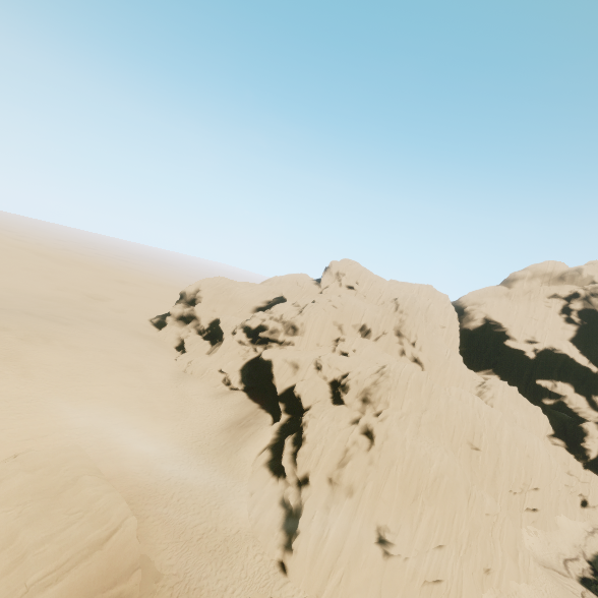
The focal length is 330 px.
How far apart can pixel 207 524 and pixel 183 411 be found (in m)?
16.8

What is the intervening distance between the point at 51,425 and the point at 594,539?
65.3 meters

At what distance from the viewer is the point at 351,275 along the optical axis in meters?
66.1

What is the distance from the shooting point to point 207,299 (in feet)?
234

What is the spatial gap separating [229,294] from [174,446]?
147 ft

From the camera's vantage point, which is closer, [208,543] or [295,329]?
[208,543]

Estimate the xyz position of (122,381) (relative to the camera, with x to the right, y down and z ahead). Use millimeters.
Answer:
(-20800, 9890, 37850)

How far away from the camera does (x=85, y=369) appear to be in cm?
3600

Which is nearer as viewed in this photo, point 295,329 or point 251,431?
point 251,431

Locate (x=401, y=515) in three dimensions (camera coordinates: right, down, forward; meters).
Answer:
(7.72, 16.42, 24.18)

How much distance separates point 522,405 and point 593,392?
11.4 metres

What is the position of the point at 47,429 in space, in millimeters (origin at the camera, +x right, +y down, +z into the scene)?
(-19898, 10408, 25211)

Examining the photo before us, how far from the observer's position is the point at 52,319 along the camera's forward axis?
5308 centimetres

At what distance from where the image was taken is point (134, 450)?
28461mm

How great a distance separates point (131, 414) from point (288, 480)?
1726 cm

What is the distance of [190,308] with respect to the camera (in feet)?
241

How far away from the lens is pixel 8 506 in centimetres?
1547

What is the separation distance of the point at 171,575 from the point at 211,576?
8.18 feet

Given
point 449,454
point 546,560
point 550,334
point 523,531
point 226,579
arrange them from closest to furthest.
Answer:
point 226,579 → point 449,454 → point 546,560 → point 523,531 → point 550,334

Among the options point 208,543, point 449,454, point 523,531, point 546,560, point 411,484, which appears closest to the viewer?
point 208,543

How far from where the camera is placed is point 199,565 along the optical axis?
69.1 ft

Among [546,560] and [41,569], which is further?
[546,560]

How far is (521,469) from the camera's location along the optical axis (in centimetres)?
4142
